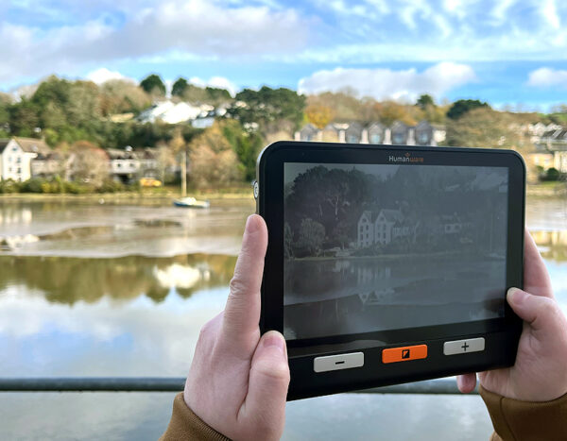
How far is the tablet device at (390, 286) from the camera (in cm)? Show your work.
Edge pixels: (262, 275), (523, 275)
Real size ≈ 19.7 cm
Size in pixels = 523 − 262 = 261 px
Focal length ≈ 500 px
Distance = focal length × real size / size in pixels = 500 × 19.7 / 261 = 37.7 cm
